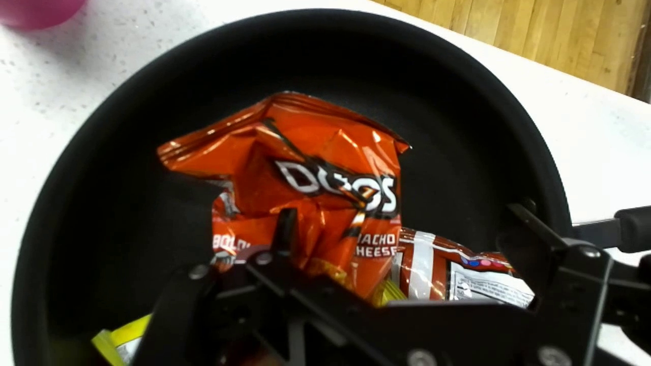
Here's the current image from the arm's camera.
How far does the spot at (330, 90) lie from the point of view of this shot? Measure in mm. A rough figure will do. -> About 223mm
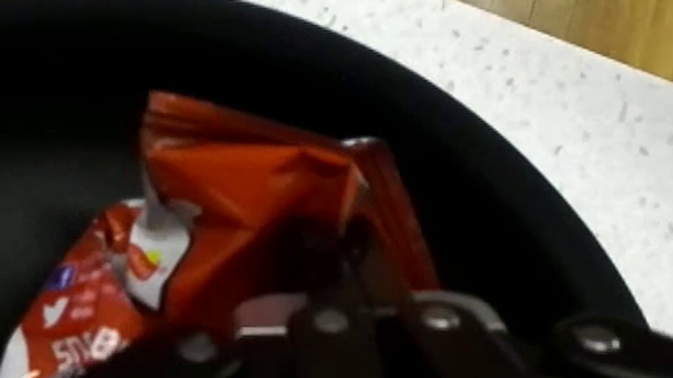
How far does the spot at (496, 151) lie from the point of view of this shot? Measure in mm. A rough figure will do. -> About 209mm
